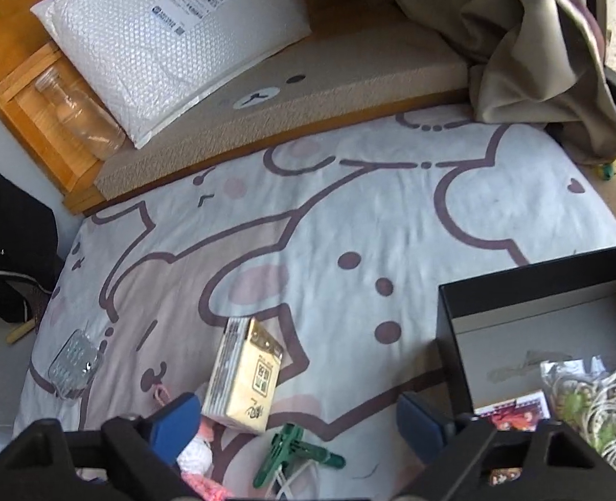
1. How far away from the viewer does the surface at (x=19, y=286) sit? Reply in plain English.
Along the camera's viewing axis, the surface at (x=19, y=286) is 0.68 m out.
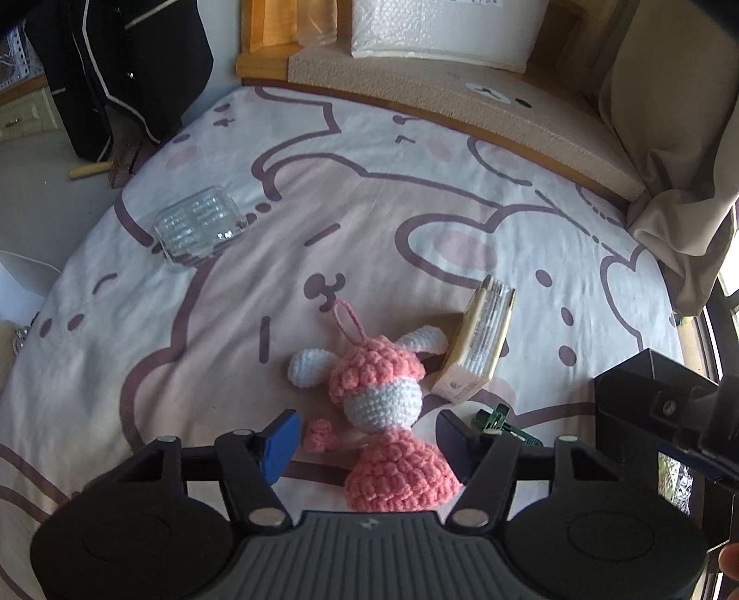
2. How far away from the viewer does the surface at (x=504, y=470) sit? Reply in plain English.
Along the camera's viewing axis, the surface at (x=504, y=470) is 0.08 m out.
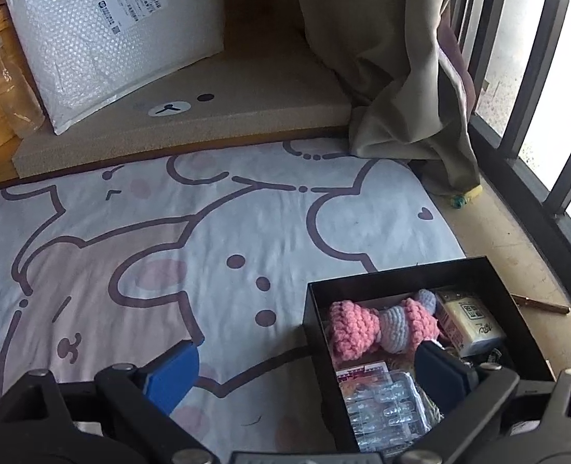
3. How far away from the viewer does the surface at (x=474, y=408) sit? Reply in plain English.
Along the camera's viewing axis, the surface at (x=474, y=408) is 0.07 m out.
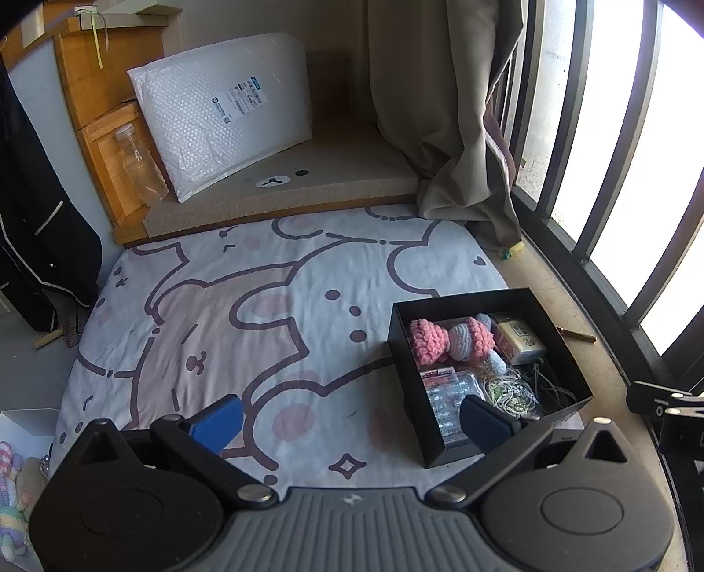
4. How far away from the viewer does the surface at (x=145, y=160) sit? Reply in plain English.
Along the camera's viewing axis, the surface at (x=145, y=160) is 0.51 m out.
